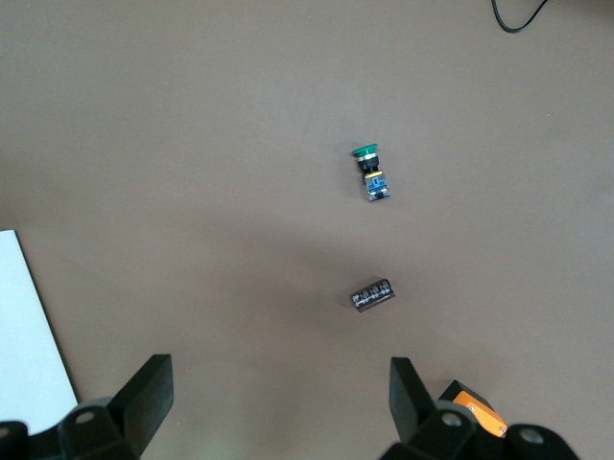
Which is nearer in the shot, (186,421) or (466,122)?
(466,122)

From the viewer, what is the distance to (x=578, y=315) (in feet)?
1.92

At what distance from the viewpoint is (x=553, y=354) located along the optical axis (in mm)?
596

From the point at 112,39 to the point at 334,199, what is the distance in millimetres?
398

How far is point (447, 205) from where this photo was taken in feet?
1.84

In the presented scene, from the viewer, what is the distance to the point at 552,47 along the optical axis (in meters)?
0.52

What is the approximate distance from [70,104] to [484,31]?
61.3 cm

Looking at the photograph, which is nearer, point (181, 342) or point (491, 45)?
point (491, 45)

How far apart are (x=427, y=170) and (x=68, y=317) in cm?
61.9

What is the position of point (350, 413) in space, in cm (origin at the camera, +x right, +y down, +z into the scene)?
(6.9, 30.6, 62.1)

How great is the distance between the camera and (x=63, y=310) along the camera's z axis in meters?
0.60

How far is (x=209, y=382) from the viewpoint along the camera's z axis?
617 millimetres

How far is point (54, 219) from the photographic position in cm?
57.8

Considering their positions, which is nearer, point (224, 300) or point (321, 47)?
point (321, 47)

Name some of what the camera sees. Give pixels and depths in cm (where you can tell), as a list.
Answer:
- orange box (477, 408)
- green-capped button (369, 168): 52.8 cm

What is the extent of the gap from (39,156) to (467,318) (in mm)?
713

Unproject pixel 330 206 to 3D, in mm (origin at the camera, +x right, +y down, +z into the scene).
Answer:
(32, -38, 565)

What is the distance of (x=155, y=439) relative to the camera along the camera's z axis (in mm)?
636
